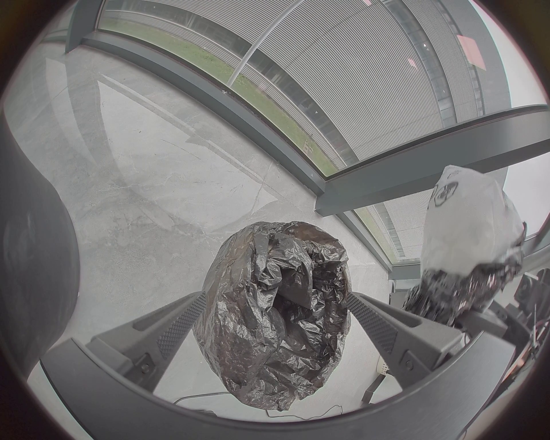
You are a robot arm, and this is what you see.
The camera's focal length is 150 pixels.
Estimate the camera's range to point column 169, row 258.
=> About 274 millimeters.
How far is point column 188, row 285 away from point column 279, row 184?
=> About 413 millimeters, straight-line.
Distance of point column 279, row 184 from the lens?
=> It's 516 millimeters away.
